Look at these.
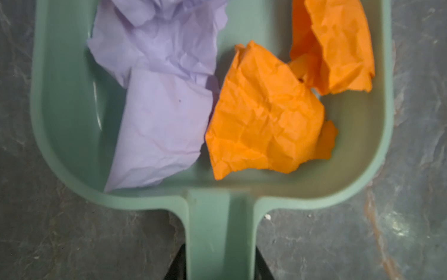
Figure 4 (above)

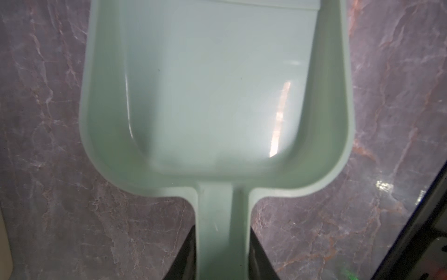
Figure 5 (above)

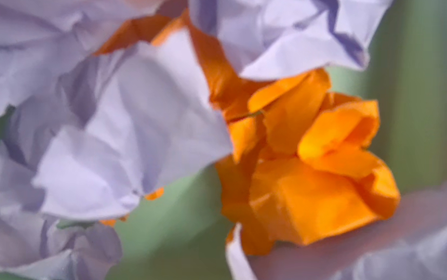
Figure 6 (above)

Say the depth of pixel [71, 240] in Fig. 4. Roughly 10.5 centimeters.
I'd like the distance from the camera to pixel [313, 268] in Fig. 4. I'd estimate 12.1 centimeters.
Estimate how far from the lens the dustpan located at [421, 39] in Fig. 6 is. The camera is 10.7 centimeters from the dustpan located at [421, 39] in Fig. 6.
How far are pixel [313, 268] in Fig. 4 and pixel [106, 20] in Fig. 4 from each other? About 16.4 centimeters apart.
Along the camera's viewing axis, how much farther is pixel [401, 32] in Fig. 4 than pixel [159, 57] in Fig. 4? Approximately 2.1 centimeters.
